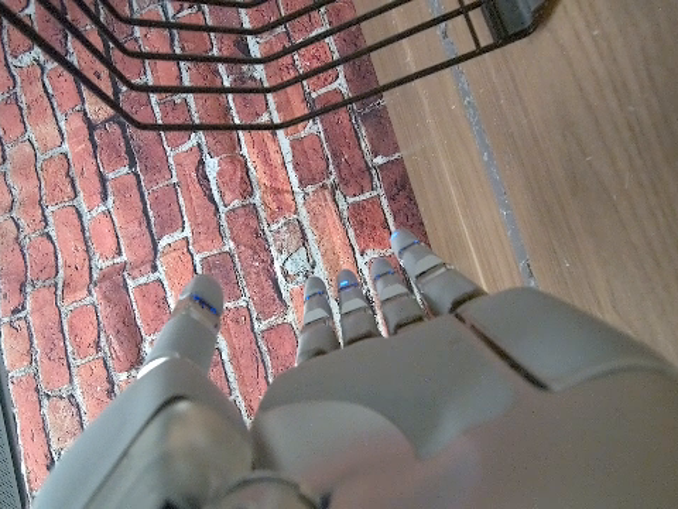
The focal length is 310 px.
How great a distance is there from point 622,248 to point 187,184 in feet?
1.923

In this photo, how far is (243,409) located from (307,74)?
0.517m

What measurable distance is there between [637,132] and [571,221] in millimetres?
63

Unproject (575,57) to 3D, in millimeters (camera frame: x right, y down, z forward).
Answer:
(114, -88, 164)

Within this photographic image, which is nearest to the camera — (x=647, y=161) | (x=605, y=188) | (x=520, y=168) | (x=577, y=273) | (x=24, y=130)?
(x=647, y=161)

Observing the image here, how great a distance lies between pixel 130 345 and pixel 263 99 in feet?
1.555

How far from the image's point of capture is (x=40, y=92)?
59.3cm

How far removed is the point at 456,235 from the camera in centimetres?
40.0

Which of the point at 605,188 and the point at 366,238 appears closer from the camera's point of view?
the point at 605,188

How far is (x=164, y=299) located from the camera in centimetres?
54.1

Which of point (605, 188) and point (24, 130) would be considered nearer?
point (605, 188)

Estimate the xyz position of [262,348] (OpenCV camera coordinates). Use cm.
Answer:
(-13.8, 15.3, 54.2)

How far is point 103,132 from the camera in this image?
576 millimetres

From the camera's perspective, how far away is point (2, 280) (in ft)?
1.842

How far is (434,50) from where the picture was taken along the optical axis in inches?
12.26

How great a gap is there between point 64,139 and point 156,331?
1.313 ft

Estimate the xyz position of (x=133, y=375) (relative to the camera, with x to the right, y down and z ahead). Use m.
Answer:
(-0.367, 0.197, 0.527)

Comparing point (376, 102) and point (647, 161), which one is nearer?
point (647, 161)

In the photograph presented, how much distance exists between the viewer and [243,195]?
0.553 m

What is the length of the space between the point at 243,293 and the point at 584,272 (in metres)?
0.469

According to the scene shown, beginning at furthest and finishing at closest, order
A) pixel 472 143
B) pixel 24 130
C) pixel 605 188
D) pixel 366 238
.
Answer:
pixel 24 130
pixel 366 238
pixel 472 143
pixel 605 188

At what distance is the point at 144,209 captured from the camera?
0.560 m

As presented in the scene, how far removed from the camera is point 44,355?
0.532 meters
